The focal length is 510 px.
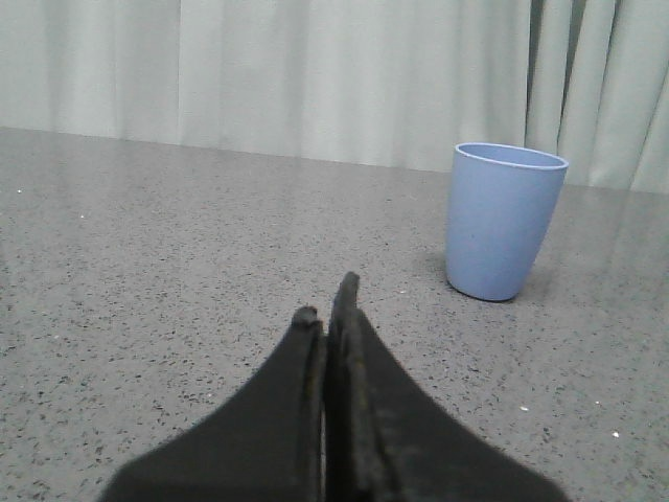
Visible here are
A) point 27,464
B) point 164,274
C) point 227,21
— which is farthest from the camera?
point 227,21

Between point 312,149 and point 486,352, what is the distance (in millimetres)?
523

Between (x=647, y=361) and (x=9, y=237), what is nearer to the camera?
(x=647, y=361)

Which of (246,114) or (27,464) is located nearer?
(27,464)

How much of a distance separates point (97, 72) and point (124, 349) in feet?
1.911

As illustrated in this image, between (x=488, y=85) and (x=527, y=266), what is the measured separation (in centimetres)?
44.6

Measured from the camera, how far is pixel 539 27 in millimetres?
725

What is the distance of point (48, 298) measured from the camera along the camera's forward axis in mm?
323

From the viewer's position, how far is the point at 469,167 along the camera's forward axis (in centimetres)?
35.3

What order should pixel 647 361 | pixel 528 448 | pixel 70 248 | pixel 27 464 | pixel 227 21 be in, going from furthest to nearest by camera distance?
pixel 227 21 → pixel 70 248 → pixel 647 361 → pixel 528 448 → pixel 27 464

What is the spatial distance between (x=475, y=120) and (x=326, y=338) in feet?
2.316

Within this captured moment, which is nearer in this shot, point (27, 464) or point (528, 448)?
point (27, 464)

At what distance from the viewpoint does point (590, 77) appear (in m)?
0.752

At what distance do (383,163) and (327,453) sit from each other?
0.714m

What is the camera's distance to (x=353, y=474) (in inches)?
2.73

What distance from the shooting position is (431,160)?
0.790 m

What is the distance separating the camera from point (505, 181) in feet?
1.115

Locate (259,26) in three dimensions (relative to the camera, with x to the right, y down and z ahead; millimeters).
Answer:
(-105, -278, 714)

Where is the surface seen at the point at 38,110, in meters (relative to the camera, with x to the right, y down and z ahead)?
(-0.435, -0.172, 0.757)

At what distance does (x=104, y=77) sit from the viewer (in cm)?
73.7

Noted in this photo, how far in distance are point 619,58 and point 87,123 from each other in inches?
30.77

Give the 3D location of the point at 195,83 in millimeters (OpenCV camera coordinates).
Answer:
(-200, -207, 738)

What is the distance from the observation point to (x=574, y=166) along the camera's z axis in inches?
31.34
